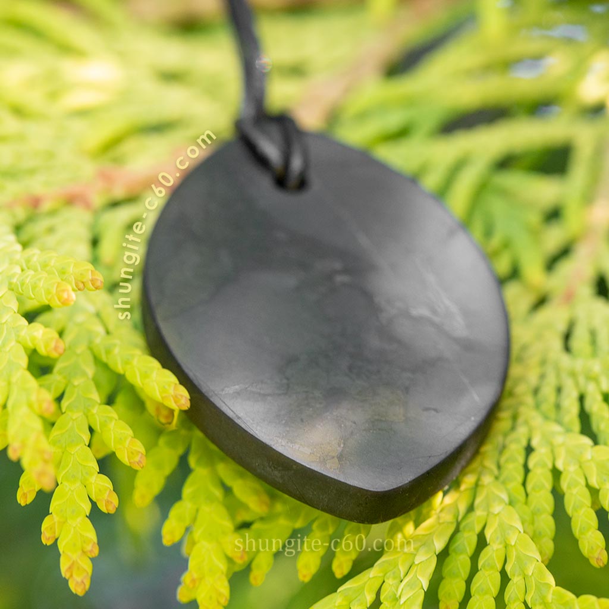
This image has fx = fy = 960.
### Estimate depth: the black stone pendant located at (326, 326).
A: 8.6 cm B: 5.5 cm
A: 8.6 cm

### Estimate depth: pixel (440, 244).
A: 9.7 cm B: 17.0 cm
A: 9.7 cm

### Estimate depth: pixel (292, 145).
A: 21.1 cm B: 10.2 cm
B: 10.2 cm

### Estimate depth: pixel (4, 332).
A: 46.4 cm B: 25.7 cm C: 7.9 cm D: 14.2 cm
C: 7.9 cm

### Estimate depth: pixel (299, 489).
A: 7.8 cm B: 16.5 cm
A: 7.8 cm

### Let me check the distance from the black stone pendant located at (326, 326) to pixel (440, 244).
1.8 cm

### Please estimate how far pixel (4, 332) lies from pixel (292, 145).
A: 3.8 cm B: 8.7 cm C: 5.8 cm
A: 3.8 cm

